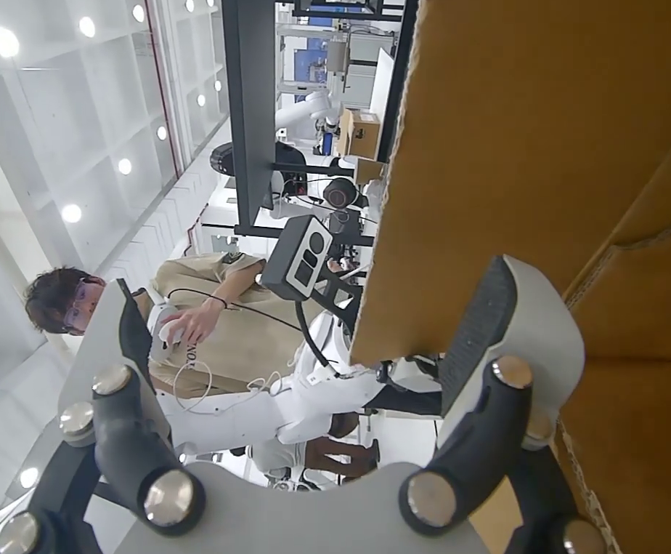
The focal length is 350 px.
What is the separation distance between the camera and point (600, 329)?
0.672 ft

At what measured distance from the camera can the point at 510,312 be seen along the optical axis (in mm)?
84

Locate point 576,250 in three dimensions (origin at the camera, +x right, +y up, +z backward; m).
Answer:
(0.120, 0.012, -0.177)

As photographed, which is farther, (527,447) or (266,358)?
(266,358)

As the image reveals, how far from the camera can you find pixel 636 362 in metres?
0.219

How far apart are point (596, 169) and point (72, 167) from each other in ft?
16.634

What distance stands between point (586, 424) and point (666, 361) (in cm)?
7.4

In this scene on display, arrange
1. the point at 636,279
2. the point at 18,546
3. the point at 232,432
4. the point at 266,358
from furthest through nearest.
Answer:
1. the point at 266,358
2. the point at 232,432
3. the point at 636,279
4. the point at 18,546

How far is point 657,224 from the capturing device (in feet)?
0.518

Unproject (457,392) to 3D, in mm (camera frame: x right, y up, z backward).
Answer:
(28, -27, -85)

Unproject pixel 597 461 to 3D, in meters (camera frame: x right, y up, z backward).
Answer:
(0.133, -0.094, -0.186)

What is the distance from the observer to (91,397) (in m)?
0.080

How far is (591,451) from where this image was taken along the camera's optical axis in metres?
0.189

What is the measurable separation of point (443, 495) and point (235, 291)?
0.852m

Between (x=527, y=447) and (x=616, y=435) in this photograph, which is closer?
(x=527, y=447)

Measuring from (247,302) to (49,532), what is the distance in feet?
2.740

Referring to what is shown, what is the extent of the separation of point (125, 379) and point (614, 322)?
23.7cm

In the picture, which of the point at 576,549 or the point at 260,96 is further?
the point at 260,96

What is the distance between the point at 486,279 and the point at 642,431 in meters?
0.179

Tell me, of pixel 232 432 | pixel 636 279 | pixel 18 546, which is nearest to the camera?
pixel 18 546

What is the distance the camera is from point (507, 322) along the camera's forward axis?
8.3 centimetres

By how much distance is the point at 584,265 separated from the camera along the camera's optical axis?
0.598 feet

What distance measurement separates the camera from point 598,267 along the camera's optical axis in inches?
7.07
